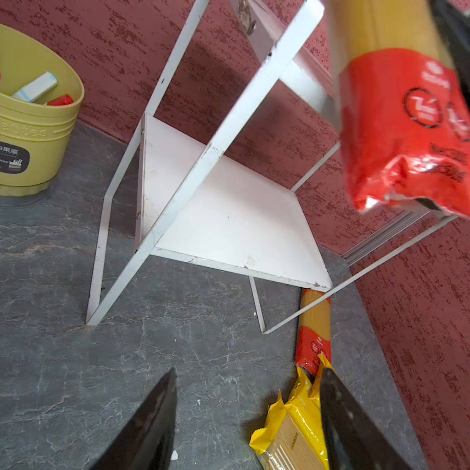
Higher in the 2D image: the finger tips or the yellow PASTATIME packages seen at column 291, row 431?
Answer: The finger tips
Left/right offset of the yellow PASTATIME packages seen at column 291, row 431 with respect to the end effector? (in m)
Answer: Right 0.061 meters
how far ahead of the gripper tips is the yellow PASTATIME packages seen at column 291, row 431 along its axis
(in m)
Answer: 0.153 meters
